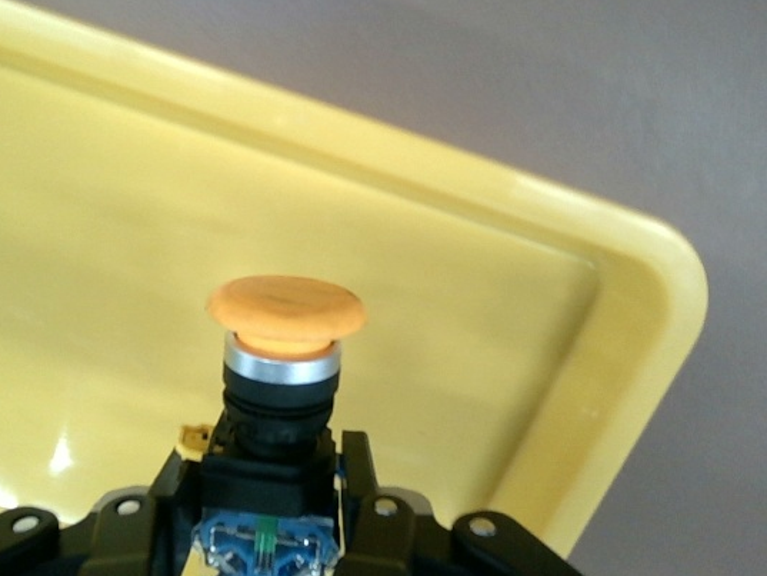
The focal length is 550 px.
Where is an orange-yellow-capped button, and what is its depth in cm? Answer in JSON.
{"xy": [286, 313], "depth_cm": 13.2}
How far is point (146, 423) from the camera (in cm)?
24.5
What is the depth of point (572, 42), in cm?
19.5
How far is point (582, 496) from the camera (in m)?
0.221
